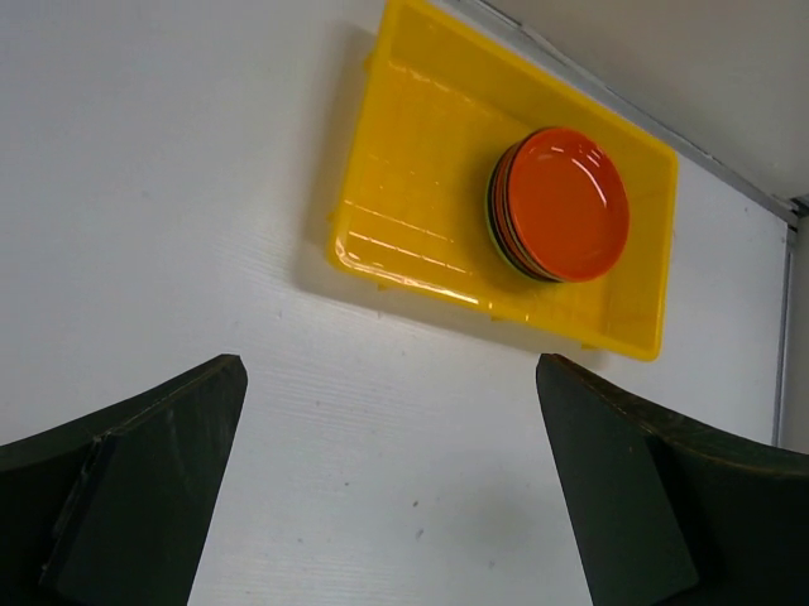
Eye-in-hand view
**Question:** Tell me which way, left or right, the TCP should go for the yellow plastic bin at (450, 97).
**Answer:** right

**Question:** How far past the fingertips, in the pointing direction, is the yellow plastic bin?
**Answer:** roughly 39.1 centimeters

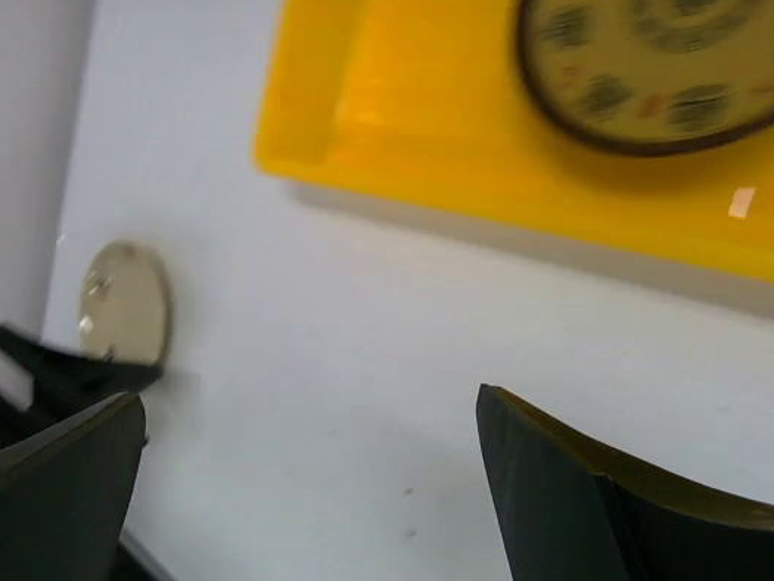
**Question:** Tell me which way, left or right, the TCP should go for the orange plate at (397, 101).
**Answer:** right

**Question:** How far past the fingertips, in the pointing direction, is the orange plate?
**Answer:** roughly 27.2 centimeters

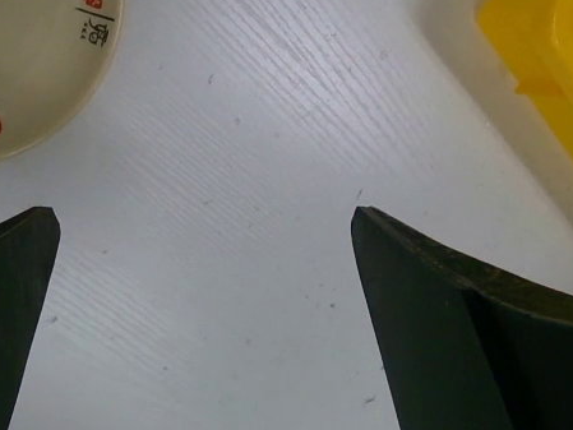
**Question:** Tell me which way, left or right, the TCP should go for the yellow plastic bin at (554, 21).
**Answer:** right

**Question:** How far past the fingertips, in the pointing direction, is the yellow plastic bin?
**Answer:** roughly 10.9 centimeters

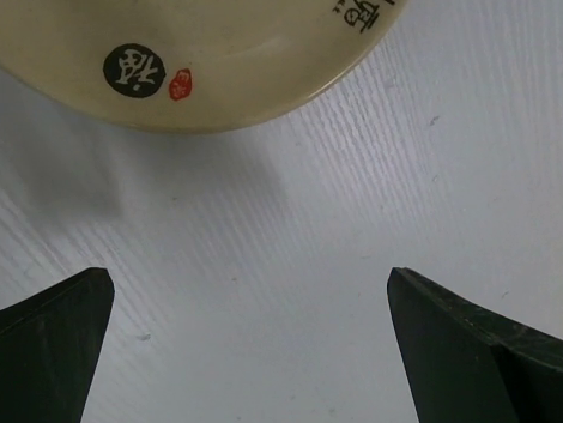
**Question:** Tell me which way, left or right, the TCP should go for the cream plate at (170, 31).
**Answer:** left

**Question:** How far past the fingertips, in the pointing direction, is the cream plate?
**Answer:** roughly 5.3 centimeters

